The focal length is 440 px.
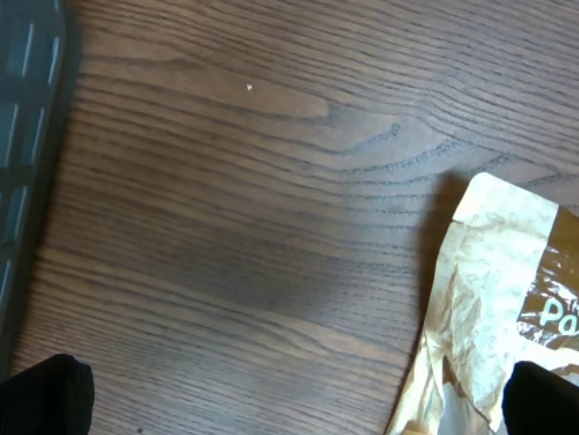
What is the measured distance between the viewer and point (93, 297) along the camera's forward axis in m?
0.255

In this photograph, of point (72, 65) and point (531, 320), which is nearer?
point (531, 320)

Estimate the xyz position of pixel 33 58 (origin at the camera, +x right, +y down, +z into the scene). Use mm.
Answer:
(-106, -66, 182)

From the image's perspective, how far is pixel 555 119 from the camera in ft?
0.776

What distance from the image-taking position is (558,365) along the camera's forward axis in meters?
0.209

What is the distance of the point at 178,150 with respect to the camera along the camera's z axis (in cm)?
24.3

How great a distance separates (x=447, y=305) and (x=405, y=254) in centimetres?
3.9

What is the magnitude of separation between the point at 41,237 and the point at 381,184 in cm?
19.5

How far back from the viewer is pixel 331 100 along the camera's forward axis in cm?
23.8

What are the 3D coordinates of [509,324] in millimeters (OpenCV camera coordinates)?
(103, 50, 202)

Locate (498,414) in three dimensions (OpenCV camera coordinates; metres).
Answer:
(0.101, 0.094, 0.207)

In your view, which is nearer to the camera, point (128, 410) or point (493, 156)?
point (493, 156)

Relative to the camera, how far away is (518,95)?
0.235m

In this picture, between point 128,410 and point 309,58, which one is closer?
point 309,58

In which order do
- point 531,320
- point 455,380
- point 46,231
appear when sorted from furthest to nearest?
point 46,231, point 455,380, point 531,320

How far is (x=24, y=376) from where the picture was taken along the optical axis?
80 mm

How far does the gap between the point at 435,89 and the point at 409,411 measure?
0.604 ft

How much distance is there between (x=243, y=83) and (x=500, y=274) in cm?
16.2

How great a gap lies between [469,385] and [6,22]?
0.813 ft

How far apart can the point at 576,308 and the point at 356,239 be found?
0.362 ft

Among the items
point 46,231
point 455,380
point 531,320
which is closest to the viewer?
point 531,320

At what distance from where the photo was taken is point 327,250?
249mm

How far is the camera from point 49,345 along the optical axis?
0.852 ft
